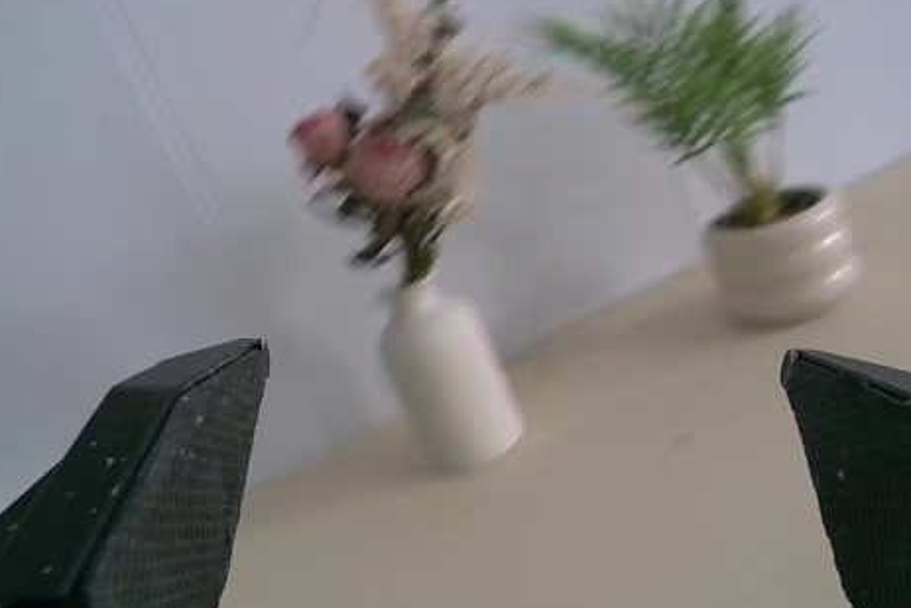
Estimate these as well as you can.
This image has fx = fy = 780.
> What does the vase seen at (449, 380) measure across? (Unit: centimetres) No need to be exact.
8 cm
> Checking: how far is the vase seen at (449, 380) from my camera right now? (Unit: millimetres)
583 mm
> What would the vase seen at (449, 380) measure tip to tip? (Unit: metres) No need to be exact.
0.15 m
